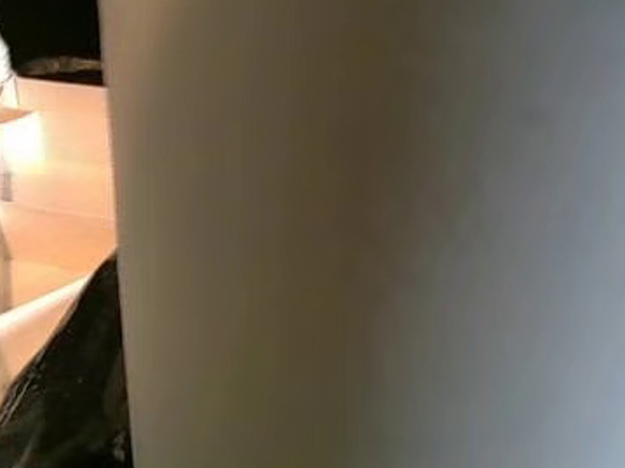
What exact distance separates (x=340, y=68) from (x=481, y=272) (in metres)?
0.018

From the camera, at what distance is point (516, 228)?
0.050m

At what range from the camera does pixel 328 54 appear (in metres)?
0.045

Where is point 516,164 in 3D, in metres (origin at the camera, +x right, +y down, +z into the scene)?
(0.014, -0.005, 0.048)

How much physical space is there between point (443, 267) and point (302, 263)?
0.010 metres

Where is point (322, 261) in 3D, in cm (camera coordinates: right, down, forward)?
(0.1, 0.2, 5.2)

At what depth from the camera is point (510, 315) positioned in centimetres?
5.3

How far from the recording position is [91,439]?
6.1cm

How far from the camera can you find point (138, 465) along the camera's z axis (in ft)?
0.202

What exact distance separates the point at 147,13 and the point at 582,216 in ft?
0.113

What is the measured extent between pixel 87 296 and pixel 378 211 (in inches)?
1.55

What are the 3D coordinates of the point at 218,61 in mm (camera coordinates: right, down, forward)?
(-7, -12, 47)

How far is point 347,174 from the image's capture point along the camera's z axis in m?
0.048

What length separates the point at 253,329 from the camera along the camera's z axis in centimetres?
5.5

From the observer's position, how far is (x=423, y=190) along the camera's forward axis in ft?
0.159

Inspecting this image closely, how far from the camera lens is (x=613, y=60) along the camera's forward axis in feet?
0.148

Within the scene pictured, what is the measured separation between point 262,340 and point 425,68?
0.081 ft
